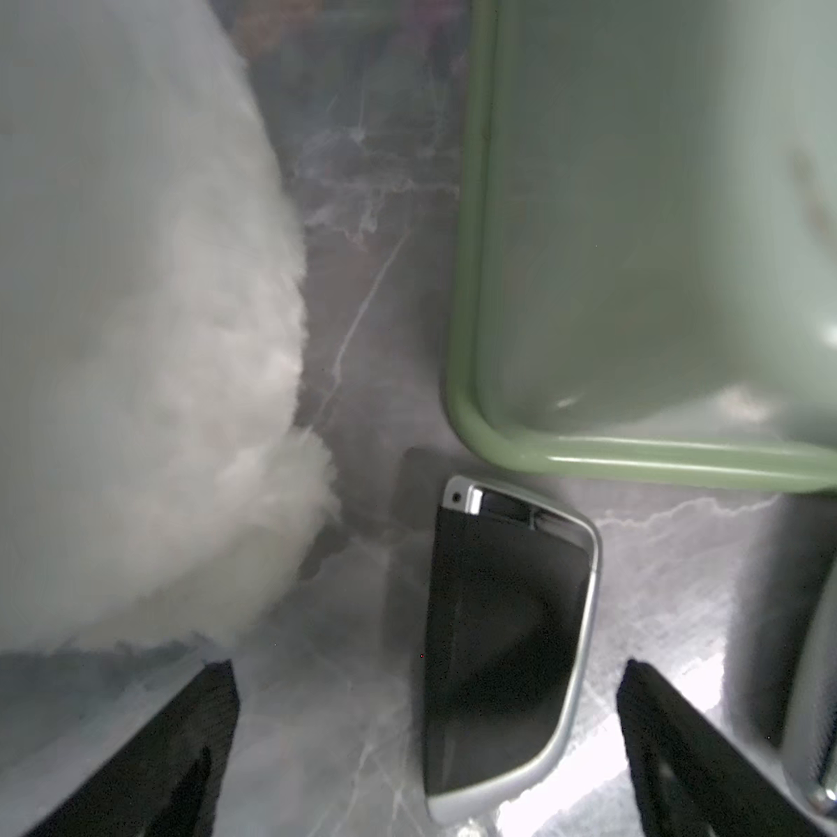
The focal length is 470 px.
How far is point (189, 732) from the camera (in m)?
0.08
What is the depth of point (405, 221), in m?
0.12
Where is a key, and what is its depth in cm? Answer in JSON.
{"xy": [503, 652], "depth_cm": 10.8}
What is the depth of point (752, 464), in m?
0.12
